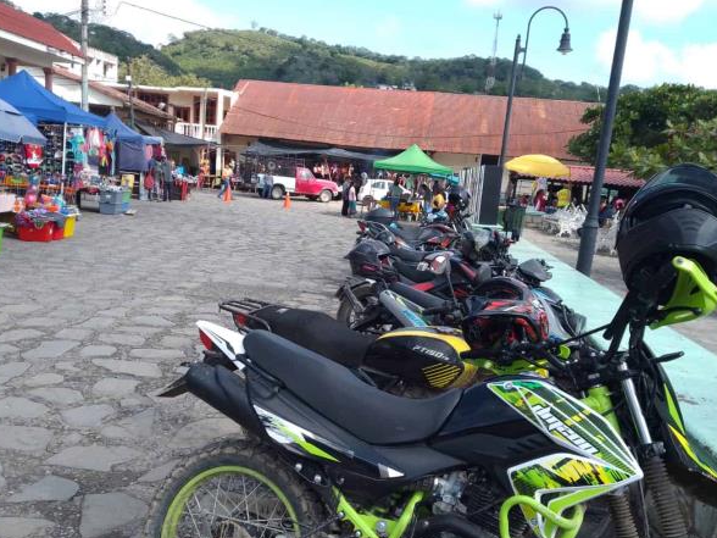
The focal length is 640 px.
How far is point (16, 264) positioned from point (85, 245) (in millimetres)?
2260

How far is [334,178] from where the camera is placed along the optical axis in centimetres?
3394

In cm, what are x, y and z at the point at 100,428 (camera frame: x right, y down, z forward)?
(-159, 98, 386)

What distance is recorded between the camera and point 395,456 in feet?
6.92

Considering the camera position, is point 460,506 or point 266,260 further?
point 266,260

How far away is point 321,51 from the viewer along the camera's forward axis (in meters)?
73.6

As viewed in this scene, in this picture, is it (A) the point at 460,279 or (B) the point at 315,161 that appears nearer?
(A) the point at 460,279

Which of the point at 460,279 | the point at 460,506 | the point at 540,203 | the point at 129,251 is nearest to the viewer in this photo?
the point at 460,506

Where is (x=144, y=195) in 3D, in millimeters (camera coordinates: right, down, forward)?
(-7629, -2604, 22560)

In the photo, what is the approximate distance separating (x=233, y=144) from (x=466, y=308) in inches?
1330

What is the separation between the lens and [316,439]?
2165 millimetres

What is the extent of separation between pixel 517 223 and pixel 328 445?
10044mm

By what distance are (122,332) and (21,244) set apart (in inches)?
228

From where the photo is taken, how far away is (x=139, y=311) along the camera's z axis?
665cm

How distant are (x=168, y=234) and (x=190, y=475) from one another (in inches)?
464

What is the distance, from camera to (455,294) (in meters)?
5.45

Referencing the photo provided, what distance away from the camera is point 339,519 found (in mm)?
2185

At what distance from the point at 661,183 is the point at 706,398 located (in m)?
1.73

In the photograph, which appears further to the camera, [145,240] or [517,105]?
[517,105]

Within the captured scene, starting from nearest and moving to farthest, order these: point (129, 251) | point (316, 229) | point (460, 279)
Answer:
point (460, 279) → point (129, 251) → point (316, 229)

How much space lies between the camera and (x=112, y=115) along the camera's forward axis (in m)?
19.2

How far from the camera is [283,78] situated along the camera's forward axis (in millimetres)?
59031

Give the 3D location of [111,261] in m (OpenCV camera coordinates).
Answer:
(-3.76, -0.11, 9.61)
